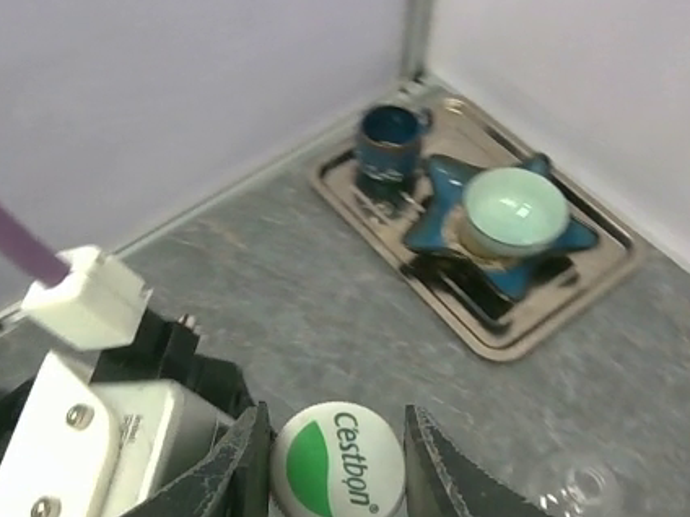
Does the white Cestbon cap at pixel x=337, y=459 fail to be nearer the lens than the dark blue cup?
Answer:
no
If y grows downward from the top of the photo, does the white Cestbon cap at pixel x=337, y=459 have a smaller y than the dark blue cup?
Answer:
no
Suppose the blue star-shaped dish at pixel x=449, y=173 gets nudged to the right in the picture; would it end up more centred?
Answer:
no
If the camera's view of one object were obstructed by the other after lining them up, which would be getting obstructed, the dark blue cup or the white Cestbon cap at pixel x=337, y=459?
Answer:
the dark blue cup
